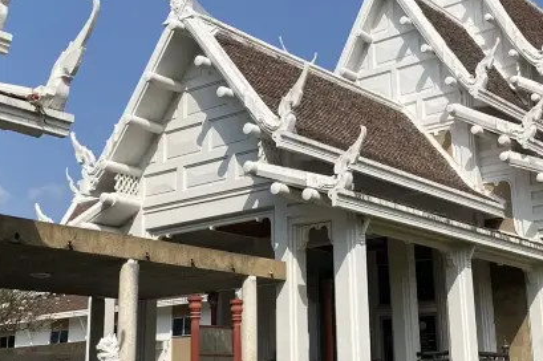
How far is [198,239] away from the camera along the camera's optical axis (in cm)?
1974

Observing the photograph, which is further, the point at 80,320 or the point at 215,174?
the point at 80,320

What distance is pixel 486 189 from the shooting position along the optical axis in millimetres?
21197

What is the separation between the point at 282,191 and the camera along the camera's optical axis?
15.7m

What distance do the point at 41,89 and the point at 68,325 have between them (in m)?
26.4

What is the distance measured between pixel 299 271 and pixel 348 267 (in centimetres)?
116

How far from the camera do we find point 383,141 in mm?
18573

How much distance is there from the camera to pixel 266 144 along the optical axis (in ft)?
54.4

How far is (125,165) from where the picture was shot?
62.8ft

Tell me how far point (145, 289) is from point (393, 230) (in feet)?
15.5

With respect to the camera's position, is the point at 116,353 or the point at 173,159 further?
the point at 173,159

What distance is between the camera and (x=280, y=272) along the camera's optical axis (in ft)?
54.1

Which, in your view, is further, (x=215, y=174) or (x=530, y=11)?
(x=530, y=11)

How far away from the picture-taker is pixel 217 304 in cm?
2329

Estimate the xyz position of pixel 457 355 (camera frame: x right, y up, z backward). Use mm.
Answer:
(3477, -3261, -17865)

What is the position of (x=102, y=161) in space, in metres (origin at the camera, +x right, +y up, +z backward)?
(-3.29, 0.38, -18.75)

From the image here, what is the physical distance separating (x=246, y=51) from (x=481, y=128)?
5578mm

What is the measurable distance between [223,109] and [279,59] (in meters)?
2.21

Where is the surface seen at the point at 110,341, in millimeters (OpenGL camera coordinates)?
(-2204, -2215, -13230)

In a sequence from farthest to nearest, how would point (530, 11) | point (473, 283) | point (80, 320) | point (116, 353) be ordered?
1. point (80, 320)
2. point (530, 11)
3. point (473, 283)
4. point (116, 353)

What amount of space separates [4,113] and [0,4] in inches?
58.5

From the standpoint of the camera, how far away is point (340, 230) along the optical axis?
16.1m

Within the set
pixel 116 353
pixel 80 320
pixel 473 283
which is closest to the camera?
pixel 116 353
